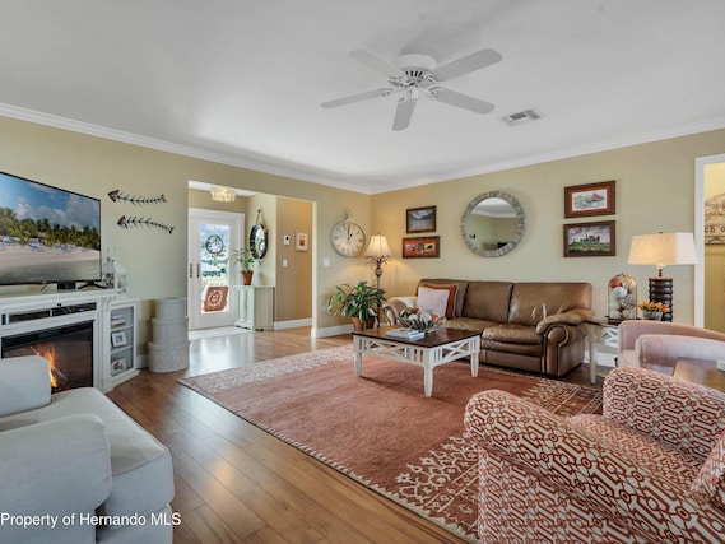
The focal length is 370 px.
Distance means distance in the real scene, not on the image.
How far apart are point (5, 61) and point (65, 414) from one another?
96.4 inches

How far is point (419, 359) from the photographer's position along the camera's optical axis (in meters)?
3.11

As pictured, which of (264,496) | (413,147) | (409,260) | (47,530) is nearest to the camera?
(47,530)

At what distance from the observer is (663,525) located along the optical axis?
0.80m

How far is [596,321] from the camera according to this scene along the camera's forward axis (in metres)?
3.53

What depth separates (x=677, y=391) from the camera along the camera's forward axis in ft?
4.50

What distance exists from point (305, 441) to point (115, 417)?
3.70ft

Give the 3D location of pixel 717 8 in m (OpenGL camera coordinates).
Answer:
(1.84, 1.37, -1.94)

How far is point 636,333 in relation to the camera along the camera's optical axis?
2831mm

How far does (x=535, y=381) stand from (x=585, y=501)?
108 inches

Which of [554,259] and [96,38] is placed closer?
[96,38]

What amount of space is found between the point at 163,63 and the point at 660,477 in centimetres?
316

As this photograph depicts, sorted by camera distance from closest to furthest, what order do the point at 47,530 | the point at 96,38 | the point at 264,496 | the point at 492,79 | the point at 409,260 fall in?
the point at 47,530 < the point at 264,496 < the point at 96,38 < the point at 492,79 < the point at 409,260

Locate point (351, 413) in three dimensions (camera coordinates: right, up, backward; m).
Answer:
(-0.09, -1.04, -2.70)

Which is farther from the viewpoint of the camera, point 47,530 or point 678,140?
point 678,140

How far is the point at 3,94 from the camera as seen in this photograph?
2.85 metres

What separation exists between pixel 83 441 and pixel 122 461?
8.6 inches

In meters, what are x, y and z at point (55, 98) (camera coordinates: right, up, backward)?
(-2.47, 1.39, -2.92)

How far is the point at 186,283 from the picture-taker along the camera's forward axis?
432 cm

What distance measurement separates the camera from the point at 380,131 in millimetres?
3722

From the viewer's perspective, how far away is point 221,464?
79.4 inches

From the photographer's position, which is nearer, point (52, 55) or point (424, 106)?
point (52, 55)

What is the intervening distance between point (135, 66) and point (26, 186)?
117 cm
